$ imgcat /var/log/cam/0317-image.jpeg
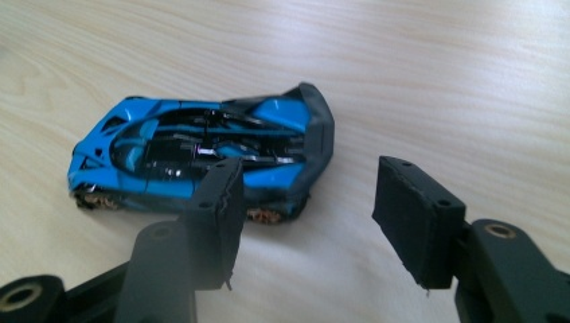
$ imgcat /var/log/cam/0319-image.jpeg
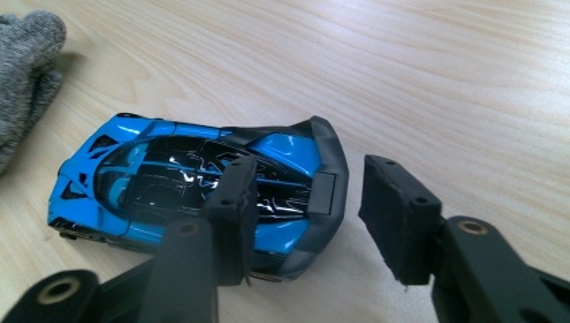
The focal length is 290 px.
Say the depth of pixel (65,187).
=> Pixel (65,187) is at a depth of 14 cm.
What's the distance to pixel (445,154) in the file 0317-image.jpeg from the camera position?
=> The camera sees pixel (445,154) in the file 0317-image.jpeg at a depth of 16 cm.
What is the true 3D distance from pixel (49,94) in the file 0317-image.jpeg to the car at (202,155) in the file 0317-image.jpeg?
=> Going straight from pixel (49,94) in the file 0317-image.jpeg to the car at (202,155) in the file 0317-image.jpeg covers 17 cm.
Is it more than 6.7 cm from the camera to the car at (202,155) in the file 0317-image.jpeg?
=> yes
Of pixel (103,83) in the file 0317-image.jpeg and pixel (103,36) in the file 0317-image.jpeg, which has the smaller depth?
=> Depth-wise, of pixel (103,83) in the file 0317-image.jpeg and pixel (103,36) in the file 0317-image.jpeg, the nearer is pixel (103,83) in the file 0317-image.jpeg.
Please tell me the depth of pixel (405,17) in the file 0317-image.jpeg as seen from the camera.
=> The estimated depth of pixel (405,17) in the file 0317-image.jpeg from the camera is 22 cm.
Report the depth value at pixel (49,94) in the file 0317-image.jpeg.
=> Measured from the camera, pixel (49,94) in the file 0317-image.jpeg is 23 cm away.
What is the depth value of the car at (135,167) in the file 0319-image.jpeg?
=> The distance from the camera to the car at (135,167) in the file 0319-image.jpeg is 14 cm.
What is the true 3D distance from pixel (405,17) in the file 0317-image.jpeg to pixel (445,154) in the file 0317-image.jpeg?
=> The distance of pixel (405,17) in the file 0317-image.jpeg from pixel (445,154) in the file 0317-image.jpeg is about 13 cm.
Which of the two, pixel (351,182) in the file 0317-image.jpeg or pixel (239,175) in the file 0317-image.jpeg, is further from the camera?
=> Between pixel (351,182) in the file 0317-image.jpeg and pixel (239,175) in the file 0317-image.jpeg, the one lying at greater depth is pixel (351,182) in the file 0317-image.jpeg.
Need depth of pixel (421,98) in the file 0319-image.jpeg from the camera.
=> The image puts pixel (421,98) in the file 0319-image.jpeg at a depth of 17 cm.
